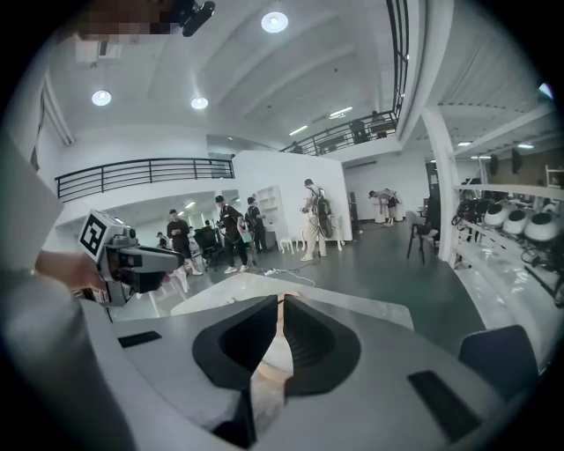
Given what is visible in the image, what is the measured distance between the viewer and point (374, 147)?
3259mm

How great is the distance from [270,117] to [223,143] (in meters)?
2.719

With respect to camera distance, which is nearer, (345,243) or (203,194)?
(345,243)

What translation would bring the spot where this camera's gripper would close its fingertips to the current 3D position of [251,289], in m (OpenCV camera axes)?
(-0.202, 0.372, 0.755)

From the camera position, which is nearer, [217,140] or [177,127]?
[177,127]

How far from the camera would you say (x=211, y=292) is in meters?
0.854

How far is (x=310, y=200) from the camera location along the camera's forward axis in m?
2.716

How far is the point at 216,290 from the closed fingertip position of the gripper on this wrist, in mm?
996

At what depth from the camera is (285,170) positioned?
3.644m

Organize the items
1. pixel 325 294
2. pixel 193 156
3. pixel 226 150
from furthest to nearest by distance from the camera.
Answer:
pixel 226 150, pixel 193 156, pixel 325 294

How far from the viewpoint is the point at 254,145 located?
6.290 meters

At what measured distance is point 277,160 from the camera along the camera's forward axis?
3701mm

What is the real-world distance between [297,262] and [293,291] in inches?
82.86

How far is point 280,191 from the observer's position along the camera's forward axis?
12.769ft

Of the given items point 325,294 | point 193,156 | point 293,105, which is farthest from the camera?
point 293,105

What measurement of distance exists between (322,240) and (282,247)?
126.5cm

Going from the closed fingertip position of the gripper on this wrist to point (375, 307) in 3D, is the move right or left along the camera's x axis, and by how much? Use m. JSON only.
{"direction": "right", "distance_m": 0.425}

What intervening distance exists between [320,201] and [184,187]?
4.090 meters

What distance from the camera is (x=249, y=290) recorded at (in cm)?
84.9

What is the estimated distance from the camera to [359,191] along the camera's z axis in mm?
4652

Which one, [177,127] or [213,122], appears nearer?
[177,127]

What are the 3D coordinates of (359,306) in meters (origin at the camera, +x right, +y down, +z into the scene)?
(0.360, 0.360, 0.509)

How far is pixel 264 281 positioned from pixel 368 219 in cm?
536.3

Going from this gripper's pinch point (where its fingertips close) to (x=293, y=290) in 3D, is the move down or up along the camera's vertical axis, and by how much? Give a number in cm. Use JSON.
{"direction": "down", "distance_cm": 32.8}

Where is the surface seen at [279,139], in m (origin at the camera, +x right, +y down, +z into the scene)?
(-0.119, -5.245, 7.018)

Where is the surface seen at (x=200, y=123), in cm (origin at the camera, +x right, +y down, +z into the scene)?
(-327.4, -421.0, 403.6)

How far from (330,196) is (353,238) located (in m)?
1.408
